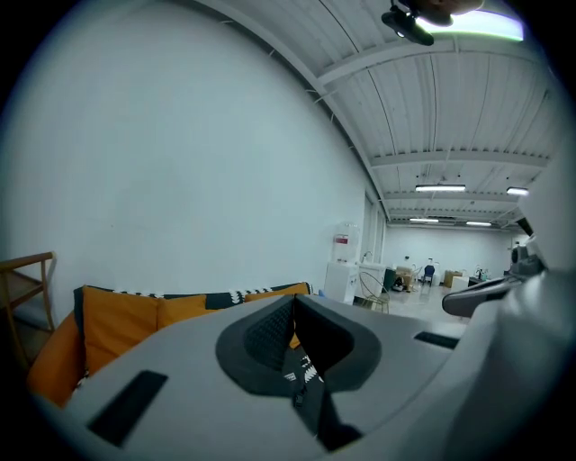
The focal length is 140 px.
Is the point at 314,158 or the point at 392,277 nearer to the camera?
the point at 314,158

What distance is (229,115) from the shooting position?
624mm

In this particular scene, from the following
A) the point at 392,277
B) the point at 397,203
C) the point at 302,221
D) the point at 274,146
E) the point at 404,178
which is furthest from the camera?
the point at 397,203

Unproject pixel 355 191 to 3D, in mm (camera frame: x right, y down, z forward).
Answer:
(1105, -647, 2113)

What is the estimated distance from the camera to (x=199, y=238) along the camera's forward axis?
587mm

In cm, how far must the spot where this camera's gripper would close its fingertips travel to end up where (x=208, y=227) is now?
65.8

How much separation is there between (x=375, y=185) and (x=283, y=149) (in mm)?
2978

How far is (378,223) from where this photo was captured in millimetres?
4016

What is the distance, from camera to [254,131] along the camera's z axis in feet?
2.474

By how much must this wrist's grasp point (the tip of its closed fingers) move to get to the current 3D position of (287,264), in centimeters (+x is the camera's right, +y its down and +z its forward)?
(-2.9, 21.5, 92.1)

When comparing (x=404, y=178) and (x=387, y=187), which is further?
(x=387, y=187)

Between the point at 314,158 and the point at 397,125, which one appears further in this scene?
the point at 397,125

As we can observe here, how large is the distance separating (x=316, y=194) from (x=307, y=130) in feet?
2.111

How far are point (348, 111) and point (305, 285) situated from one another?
2211mm

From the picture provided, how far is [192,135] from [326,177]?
4.101 ft

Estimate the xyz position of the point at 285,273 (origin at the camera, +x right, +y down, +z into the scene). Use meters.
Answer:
(-0.035, 0.338, 1.022)

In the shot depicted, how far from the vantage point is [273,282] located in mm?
935

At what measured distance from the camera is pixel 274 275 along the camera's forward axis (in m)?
0.942

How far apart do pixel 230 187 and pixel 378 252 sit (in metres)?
5.033

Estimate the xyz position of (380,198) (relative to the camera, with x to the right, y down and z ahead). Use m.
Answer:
(2.765, -0.959, 3.683)

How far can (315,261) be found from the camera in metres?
1.305

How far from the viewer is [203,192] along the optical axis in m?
0.590

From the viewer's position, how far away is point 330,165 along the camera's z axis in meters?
1.464

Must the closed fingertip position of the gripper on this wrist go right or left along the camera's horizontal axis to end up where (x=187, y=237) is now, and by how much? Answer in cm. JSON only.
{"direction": "left", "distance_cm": 48.8}

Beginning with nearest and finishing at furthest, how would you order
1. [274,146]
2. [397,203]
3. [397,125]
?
[274,146] → [397,125] → [397,203]

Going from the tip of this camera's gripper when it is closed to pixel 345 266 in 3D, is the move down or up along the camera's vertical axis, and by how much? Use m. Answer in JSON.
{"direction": "down", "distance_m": 0.334}

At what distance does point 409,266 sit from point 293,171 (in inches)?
251.10
